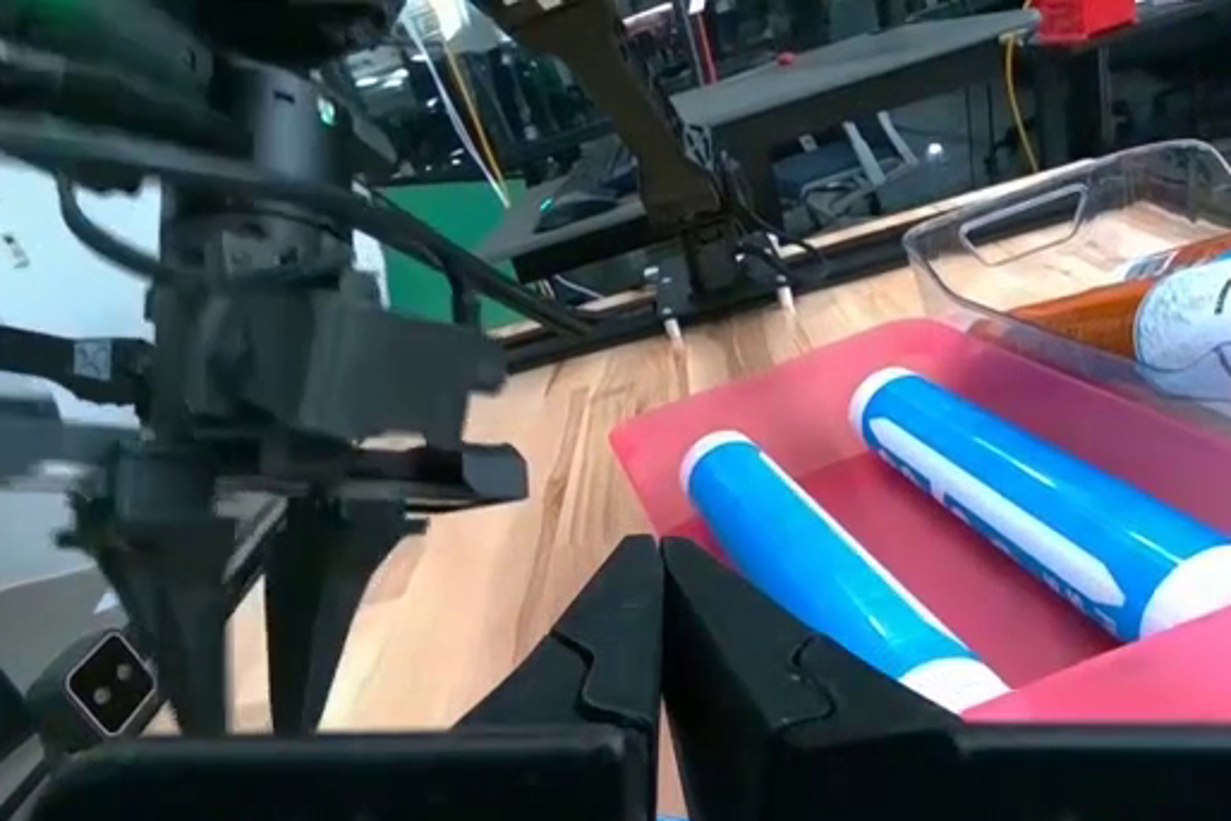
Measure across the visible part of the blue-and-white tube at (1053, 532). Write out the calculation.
Real size ≈ 4.4 cm
Edge pixels: (1033, 571), (1088, 465)
Size in pixels = √((1088 - 1033)² + (571 - 465)²) = 119 px
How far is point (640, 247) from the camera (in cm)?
101.1
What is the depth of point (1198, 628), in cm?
20.4
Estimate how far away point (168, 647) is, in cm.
20.8
